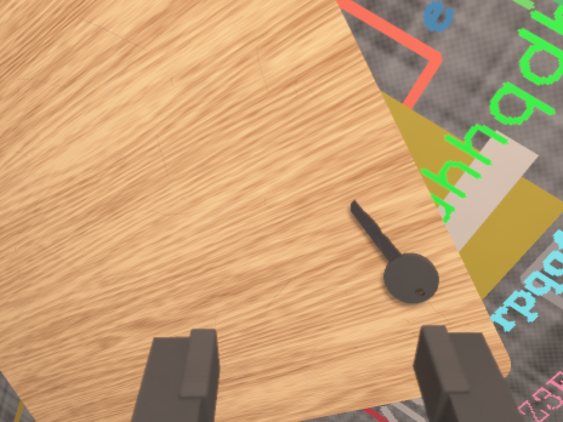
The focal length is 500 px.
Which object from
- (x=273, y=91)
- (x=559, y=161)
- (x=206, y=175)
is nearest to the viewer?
(x=559, y=161)

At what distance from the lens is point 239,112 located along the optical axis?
0.687 feet

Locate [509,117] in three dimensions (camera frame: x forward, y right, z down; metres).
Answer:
(0.173, 0.080, -0.033)

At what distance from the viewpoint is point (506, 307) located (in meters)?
0.198

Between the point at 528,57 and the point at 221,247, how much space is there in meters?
0.150

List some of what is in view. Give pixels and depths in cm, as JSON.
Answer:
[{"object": "key", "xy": [399, 264], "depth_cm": 20.5}]

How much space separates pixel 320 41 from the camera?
0.614 ft

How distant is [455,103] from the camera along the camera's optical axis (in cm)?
17.8

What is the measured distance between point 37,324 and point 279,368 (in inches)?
6.25

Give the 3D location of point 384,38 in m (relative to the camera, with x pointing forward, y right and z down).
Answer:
(0.179, 0.037, -0.062)

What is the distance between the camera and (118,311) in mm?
278

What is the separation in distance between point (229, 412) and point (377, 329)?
10.6cm

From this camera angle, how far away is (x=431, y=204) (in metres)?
0.194

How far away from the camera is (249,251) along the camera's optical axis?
0.764ft

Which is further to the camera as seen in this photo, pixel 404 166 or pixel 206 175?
pixel 206 175

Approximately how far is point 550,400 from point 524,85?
0.131 meters

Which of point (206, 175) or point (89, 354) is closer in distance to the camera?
point (206, 175)

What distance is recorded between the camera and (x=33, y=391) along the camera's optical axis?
1.097ft
